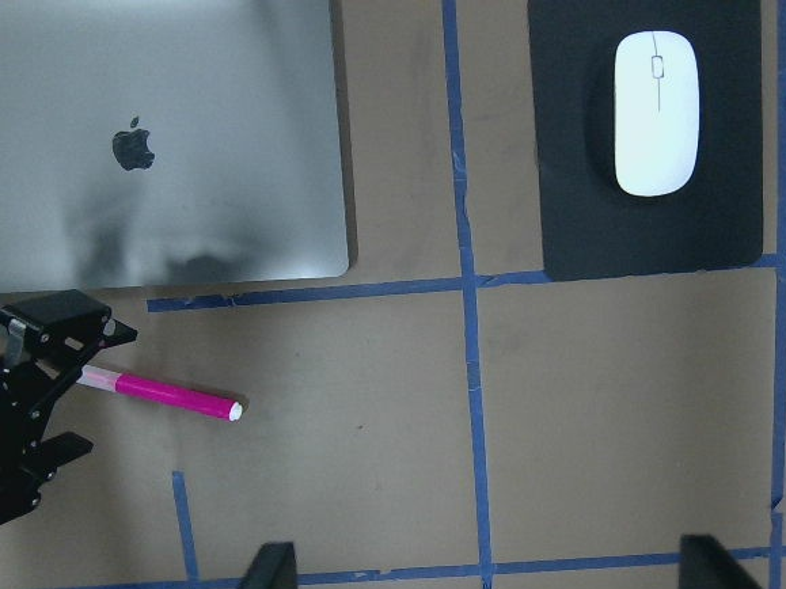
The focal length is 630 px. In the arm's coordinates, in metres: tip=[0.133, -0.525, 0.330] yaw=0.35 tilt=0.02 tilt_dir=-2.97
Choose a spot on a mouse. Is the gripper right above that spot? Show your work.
Mouse: at (656, 61)
Spot straight below the gripper: (464, 353)
Gap right in the image ≈ 0.135 m
Gap up in the image ≈ 0.206 m
Image right, in the arm's axes = (cos(yaw), sin(yaw)) = (cos(0.35), sin(0.35)) = (0.939, 0.343)
Image up, in the arm's axes = (-sin(yaw), cos(yaw)) = (-0.343, 0.939)
Move = gap right × image right + gap up × image up = 0.135 × (0.939, 0.343) + 0.206 × (-0.343, 0.939) = (0.056, 0.240) m
Goal = tip + move = (0.133, -0.525) + (0.056, 0.240) = (0.189, -0.285) m
Distance to move = √(0.056² + 0.240²) = 0.246 m
Lined up (within 0.02 m)? 0.246 ≥ 0.02, so no
